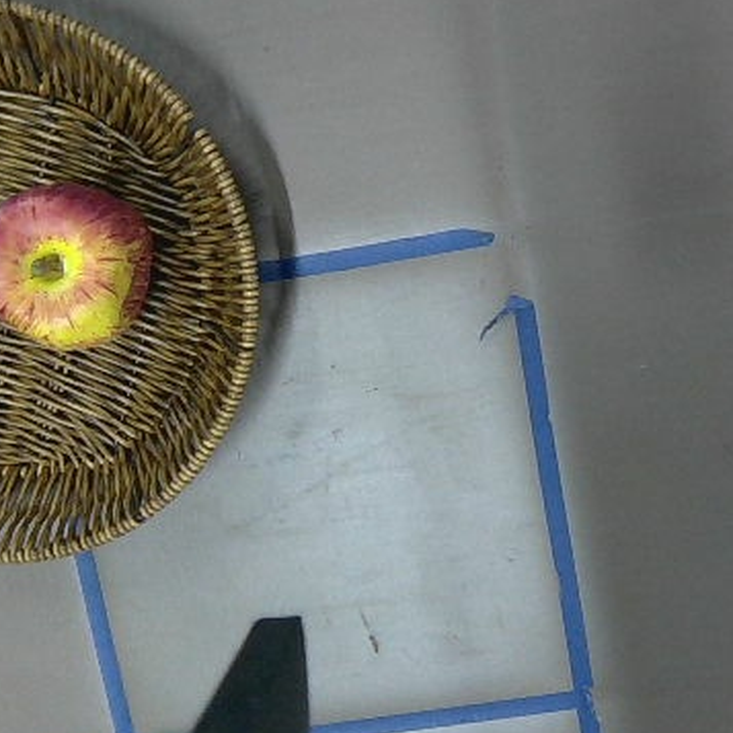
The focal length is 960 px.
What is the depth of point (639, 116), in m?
0.437
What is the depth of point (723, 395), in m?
0.459
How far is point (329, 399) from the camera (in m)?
0.464
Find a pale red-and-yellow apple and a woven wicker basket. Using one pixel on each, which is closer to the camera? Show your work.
Pale red-and-yellow apple: at (64, 267), depth ≈ 39.2 cm
Woven wicker basket: at (146, 497), depth ≈ 43.8 cm
Compare the depths: 39.2 < 43.8
Closer: pale red-and-yellow apple
